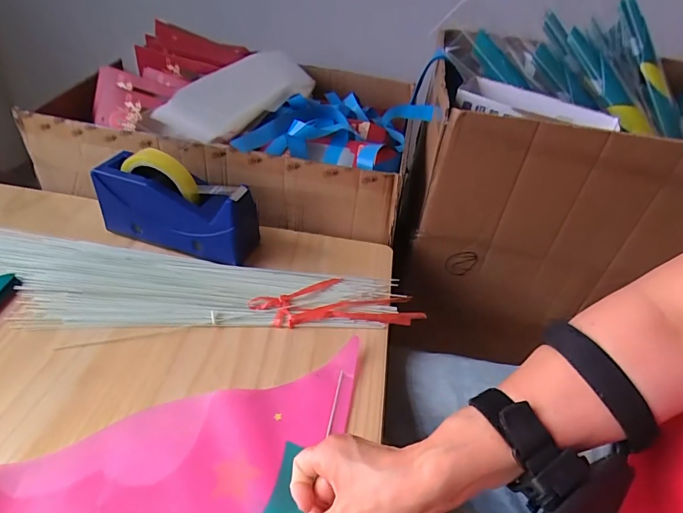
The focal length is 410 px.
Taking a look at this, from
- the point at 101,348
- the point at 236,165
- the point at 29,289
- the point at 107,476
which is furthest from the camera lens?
the point at 236,165

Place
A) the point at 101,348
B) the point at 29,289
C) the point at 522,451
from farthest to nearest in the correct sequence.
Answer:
the point at 29,289
the point at 101,348
the point at 522,451

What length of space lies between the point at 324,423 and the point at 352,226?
0.993 feet

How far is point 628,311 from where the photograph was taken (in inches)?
10.70

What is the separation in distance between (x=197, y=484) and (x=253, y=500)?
0.050m

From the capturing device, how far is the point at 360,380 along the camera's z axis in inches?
17.74

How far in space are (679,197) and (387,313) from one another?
41.6cm

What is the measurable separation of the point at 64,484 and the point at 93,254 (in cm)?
29.2

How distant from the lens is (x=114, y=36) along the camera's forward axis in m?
1.027

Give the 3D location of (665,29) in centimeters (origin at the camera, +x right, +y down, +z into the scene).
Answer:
(61.9, -43.4, 78.8)

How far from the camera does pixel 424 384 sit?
46.7 centimetres

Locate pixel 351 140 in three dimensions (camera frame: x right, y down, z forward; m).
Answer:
(0.015, -0.180, 0.642)

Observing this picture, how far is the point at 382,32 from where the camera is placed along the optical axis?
0.675 meters

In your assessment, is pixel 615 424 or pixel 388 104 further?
pixel 388 104

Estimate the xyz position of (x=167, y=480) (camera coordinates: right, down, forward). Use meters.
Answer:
(-0.147, 0.188, 0.347)

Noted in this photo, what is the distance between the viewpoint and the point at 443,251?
642mm

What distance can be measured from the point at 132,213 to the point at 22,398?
244mm

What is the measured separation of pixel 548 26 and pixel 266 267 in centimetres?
67.0

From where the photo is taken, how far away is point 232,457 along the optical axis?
0.363 metres

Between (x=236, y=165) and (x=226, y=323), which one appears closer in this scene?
(x=226, y=323)

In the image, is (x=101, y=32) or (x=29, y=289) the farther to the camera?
(x=101, y=32)

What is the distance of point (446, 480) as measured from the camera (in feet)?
0.859

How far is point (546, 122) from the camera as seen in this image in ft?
1.660
